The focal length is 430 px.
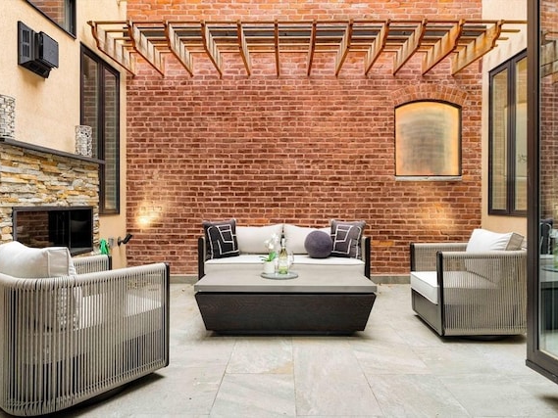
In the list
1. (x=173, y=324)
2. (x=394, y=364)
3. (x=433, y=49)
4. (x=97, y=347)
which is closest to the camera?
(x=97, y=347)

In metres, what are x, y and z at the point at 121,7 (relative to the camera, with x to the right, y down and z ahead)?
(-2.11, -2.70, 5.71)

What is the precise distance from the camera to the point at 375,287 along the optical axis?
346cm

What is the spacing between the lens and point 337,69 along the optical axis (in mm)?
5505

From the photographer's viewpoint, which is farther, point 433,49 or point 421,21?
point 433,49

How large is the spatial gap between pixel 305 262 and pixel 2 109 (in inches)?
123

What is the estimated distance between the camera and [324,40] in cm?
523

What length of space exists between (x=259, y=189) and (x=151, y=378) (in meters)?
3.52

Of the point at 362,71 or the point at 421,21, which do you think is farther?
the point at 362,71

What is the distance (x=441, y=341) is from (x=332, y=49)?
12.9 feet

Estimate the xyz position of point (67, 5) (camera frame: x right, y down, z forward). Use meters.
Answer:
(-2.26, -2.18, 4.57)

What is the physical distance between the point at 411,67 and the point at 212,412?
517cm

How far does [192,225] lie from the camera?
593 centimetres

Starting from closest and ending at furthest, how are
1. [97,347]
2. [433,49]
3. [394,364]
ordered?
[97,347] < [394,364] < [433,49]

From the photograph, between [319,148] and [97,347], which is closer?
[97,347]

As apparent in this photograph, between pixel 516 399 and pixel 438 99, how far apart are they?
437cm

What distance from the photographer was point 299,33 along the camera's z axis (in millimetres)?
5176

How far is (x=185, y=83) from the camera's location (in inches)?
231

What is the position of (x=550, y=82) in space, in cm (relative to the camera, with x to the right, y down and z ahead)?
(158, -74, 250)

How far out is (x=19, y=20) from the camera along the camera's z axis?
11.8 ft

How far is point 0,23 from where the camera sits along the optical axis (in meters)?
3.36

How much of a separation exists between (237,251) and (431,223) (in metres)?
2.69

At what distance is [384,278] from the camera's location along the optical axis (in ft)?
19.2
